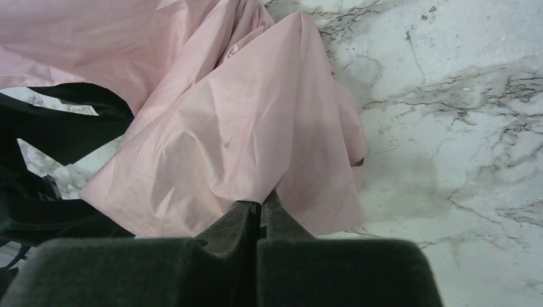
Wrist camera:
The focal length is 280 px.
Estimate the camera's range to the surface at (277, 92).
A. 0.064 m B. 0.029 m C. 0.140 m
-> C
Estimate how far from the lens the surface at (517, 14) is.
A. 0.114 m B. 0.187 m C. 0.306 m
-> B
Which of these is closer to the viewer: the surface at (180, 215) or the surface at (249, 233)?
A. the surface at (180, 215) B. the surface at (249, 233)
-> B
